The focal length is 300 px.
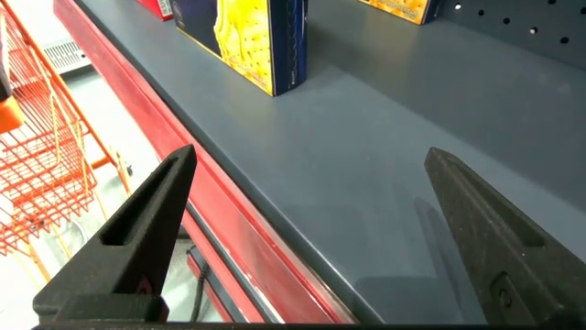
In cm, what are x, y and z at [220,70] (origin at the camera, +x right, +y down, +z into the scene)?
(-6.8, -9.0, 28.3)

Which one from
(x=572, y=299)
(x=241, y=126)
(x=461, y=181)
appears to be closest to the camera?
(x=572, y=299)

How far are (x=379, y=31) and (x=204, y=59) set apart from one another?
0.630 ft

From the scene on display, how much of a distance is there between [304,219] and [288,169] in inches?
1.62

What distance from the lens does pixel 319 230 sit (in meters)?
0.181

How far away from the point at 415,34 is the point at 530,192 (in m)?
0.207

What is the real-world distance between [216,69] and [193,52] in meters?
0.040

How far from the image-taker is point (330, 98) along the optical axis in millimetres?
257

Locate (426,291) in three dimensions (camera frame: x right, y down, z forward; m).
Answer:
(0.071, 0.067, 0.156)

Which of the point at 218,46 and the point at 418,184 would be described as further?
the point at 218,46

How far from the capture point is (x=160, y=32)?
328 mm

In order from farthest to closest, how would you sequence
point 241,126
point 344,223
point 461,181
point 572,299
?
point 241,126, point 344,223, point 461,181, point 572,299

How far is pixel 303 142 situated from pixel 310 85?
0.069 m

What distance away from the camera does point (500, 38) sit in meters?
0.320

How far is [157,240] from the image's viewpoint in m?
0.084

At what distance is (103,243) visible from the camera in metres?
0.074

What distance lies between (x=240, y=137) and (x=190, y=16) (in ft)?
0.516

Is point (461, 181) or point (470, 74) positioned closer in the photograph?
point (461, 181)

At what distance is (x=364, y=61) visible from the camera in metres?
0.290

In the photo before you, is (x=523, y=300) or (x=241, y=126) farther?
(x=241, y=126)

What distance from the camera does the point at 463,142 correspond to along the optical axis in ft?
0.741

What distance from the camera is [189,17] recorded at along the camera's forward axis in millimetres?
298

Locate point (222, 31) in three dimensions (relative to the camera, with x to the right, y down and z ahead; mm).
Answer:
(-62, -119, 265)
